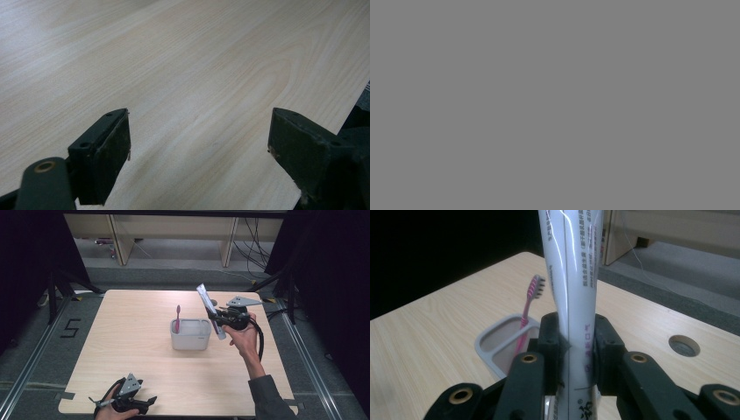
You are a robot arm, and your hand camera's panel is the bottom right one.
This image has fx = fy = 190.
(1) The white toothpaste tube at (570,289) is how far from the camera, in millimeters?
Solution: That's 82 mm.
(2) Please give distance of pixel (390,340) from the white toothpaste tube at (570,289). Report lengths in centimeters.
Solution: Straight line: 46.6 cm.
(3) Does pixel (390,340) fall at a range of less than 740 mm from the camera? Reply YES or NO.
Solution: YES
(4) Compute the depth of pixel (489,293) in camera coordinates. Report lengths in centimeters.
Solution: Maybe 49.0 cm.
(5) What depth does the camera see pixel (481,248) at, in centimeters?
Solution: Depth: 65.1 cm.
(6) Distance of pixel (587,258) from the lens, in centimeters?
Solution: It's roughly 8.2 cm from the lens.
